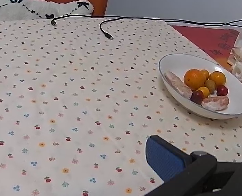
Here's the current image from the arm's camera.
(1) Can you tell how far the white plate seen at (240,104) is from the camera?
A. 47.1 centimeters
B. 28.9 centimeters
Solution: A.
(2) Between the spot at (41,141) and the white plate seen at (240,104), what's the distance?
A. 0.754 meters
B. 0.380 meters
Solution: B.
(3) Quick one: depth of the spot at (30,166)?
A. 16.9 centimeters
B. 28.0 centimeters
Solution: B.
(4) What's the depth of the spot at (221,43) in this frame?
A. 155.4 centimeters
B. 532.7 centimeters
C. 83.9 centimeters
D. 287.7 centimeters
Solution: C.
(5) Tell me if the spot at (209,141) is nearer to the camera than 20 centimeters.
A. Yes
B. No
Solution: B.
